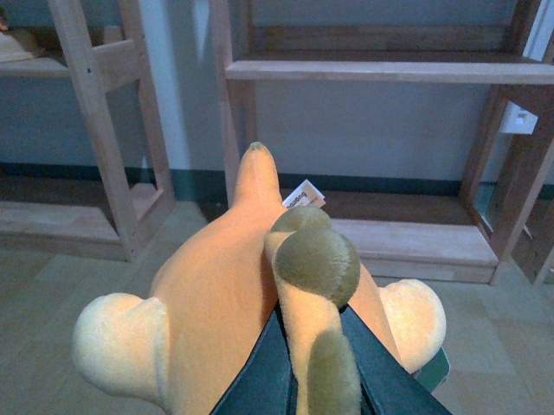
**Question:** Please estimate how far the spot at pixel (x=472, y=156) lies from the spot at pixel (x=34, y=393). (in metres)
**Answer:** Just about 1.192 m.

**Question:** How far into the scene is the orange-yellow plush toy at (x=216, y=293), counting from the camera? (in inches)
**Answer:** About 5.2 in from the camera.

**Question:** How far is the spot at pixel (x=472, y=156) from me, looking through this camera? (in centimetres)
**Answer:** It's about 100.3 cm away.

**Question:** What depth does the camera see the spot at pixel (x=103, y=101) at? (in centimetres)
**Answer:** The depth is 75.2 cm.

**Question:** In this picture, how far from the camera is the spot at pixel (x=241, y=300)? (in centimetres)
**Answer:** Around 12.1 cm.

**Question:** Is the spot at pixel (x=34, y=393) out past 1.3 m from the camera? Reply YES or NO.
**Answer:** NO.

